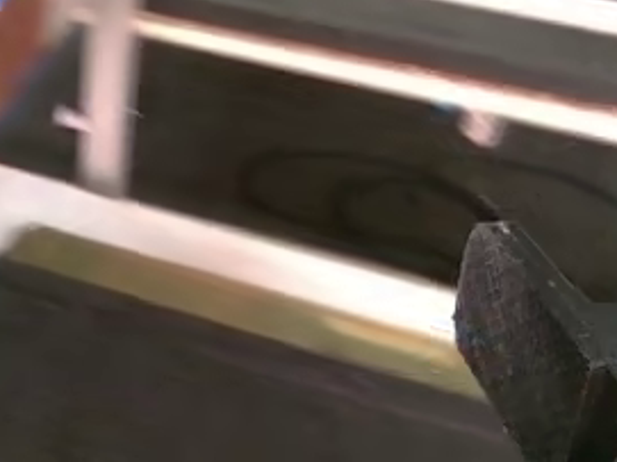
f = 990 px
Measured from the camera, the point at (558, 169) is 1.653 m away.
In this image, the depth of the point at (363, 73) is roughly 1.067 m.
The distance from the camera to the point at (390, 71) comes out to 1.061 m.
